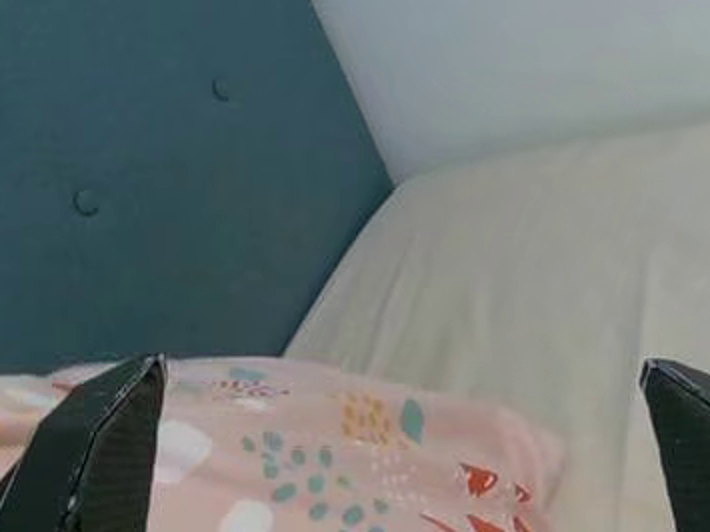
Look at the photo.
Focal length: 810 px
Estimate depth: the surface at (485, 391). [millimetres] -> 673 mm
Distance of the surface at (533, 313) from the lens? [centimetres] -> 73.3 cm
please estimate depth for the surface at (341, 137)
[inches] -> 38.9 in
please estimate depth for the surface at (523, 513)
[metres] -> 0.503 m
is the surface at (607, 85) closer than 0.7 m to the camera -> no
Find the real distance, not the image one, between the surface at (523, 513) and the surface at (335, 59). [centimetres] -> 64.9 cm
